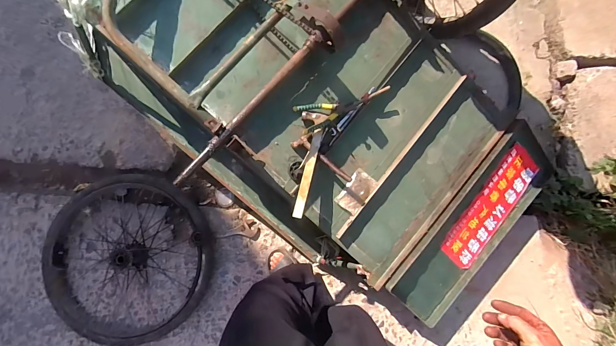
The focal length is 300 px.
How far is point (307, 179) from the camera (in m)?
0.88
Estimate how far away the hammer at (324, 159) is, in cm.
90.6
